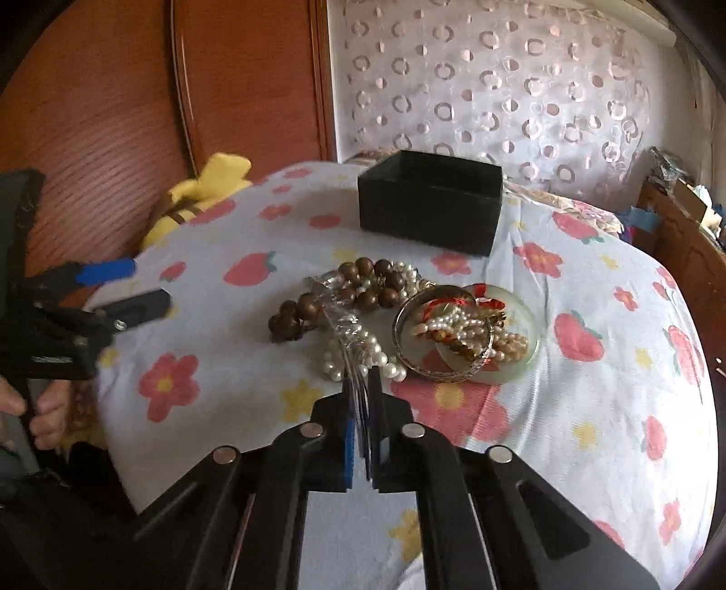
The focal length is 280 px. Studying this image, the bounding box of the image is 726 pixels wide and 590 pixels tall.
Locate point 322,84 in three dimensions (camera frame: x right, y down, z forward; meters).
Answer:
(-0.183, -1.045, 1.006)

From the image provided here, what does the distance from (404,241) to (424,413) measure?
0.16m

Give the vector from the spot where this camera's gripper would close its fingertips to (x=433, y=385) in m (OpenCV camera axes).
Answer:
(0.039, 0.008, 0.018)

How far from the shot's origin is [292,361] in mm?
164

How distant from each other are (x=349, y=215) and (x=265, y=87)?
93.4cm

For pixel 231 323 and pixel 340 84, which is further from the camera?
pixel 340 84

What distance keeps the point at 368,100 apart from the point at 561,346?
225.9 cm

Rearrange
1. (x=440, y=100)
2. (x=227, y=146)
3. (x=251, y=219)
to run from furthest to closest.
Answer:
(x=440, y=100), (x=227, y=146), (x=251, y=219)

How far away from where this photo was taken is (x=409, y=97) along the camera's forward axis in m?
1.60

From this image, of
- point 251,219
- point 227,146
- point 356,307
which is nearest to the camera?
point 356,307

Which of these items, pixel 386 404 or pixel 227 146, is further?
pixel 227 146

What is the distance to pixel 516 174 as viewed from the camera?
162.6 centimetres

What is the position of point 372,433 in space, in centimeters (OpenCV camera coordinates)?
(0.3, 3.8, 7.9)

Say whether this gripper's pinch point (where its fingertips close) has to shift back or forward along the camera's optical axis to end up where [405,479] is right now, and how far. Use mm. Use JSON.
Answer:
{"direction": "back", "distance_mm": 64}

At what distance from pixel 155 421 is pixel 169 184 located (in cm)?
82.7

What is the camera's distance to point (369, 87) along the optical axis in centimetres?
165.3

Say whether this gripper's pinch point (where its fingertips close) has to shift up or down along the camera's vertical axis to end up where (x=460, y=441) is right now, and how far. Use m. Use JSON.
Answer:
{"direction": "down", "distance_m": 0.032}

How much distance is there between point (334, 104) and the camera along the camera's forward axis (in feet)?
6.07

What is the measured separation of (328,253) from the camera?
244 millimetres

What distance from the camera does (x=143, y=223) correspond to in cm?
61.3

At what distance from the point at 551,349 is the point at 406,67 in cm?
215.6

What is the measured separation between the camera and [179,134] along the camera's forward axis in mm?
601

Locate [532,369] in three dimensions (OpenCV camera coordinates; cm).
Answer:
(10.6, 4.0, 14.8)

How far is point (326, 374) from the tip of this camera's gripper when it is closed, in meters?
0.03

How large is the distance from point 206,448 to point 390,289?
15.0 centimetres

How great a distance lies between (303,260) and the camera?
9.42 inches

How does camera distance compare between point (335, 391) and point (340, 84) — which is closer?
point (335, 391)
